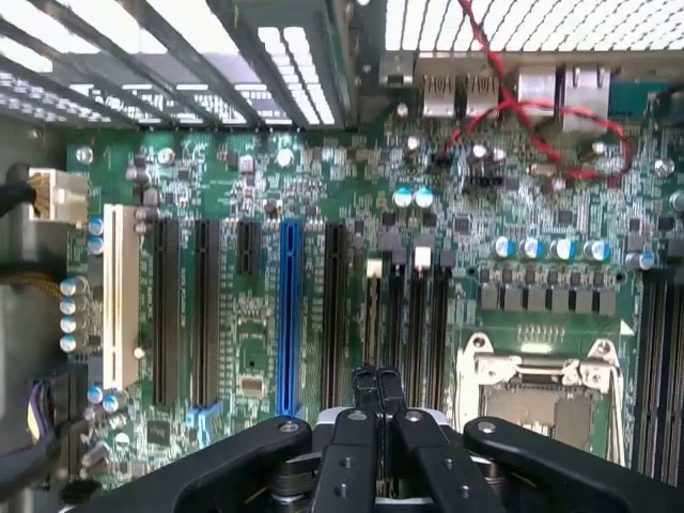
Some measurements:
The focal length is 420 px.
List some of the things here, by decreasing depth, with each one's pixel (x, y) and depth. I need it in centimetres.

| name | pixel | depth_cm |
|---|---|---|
| green motherboard | [496, 282] | 19.3 |
| white plastic connector | [121, 255] | 19.1 |
| white plastic connector | [68, 193] | 18.9 |
| white plastic connector | [422, 255] | 17.7 |
| white plastic connector | [374, 266] | 17.6 |

